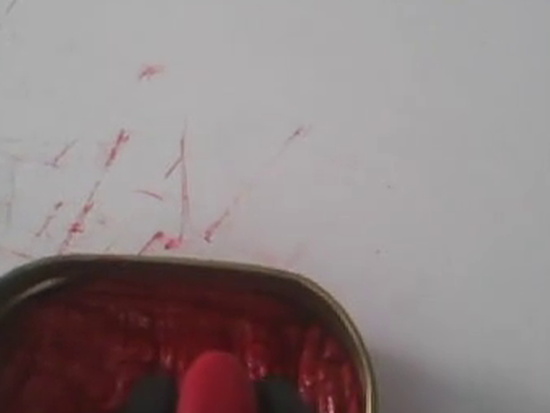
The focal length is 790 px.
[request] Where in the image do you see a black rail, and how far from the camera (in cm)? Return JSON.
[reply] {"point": null, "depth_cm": null}
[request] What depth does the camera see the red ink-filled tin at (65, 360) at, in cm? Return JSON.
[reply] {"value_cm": 15.2}
